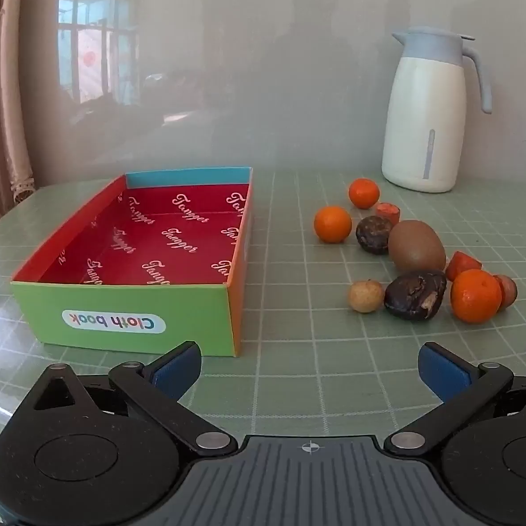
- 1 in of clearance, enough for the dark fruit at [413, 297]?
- no
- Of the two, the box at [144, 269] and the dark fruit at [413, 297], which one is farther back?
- the box
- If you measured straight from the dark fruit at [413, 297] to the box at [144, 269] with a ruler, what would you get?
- about 9.3 in
